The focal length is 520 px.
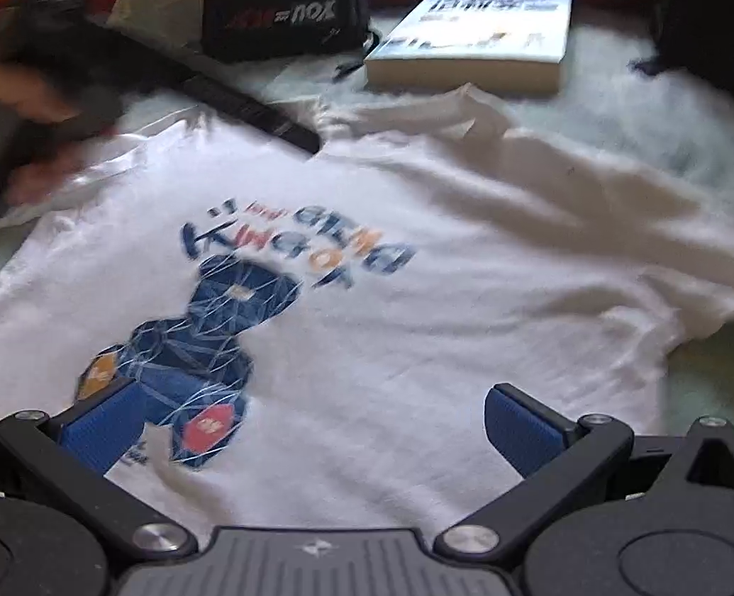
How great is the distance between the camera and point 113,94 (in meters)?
0.206

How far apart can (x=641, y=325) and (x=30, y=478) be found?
0.225m

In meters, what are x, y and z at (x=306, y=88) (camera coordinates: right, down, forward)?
(-0.056, -0.199, 0.476)

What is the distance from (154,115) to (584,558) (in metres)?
0.558

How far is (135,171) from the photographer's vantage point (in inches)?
15.14

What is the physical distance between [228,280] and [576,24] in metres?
0.501

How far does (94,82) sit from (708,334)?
11.78 inches

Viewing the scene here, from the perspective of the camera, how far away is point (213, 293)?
10.92 inches

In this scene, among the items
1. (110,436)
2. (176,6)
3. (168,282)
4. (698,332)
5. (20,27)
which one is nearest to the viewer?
(110,436)

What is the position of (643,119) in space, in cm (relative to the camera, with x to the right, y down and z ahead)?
(22.3, -13.6, 36.2)

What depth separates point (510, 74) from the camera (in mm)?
416

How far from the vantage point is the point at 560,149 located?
271mm

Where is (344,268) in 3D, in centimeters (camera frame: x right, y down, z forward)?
(-1.2, -1.5, 27.6)

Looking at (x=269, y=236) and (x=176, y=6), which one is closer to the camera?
(x=269, y=236)

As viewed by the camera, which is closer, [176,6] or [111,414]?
[111,414]

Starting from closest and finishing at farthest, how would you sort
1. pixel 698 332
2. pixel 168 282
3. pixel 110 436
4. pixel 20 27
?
pixel 110 436 < pixel 20 27 < pixel 698 332 < pixel 168 282

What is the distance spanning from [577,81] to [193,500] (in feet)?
1.416

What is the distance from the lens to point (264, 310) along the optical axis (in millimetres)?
263

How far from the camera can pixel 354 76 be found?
0.482 meters

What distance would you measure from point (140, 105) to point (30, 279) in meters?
0.305

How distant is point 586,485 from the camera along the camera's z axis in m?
0.072

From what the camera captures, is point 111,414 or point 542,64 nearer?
point 111,414

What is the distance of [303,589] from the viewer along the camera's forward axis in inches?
1.94
